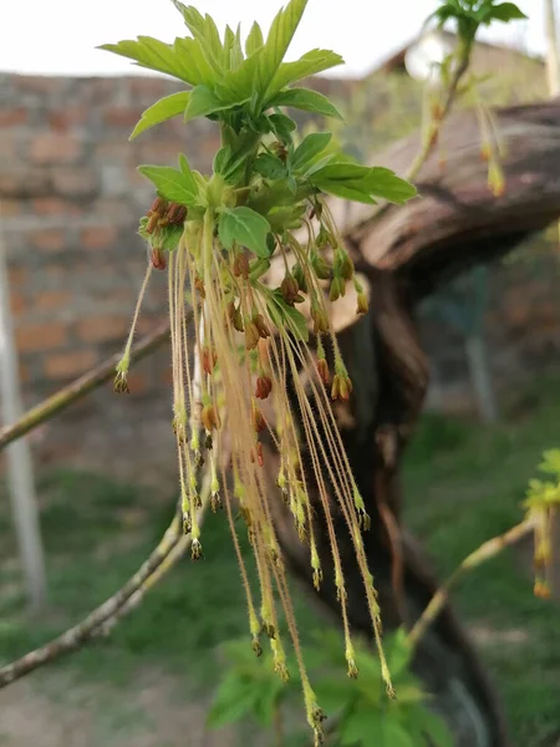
> The red brick near 55,148: how long?
Around 0.22 m.
> Depth reading at the red brick near 55,148?
Around 4.83 m.
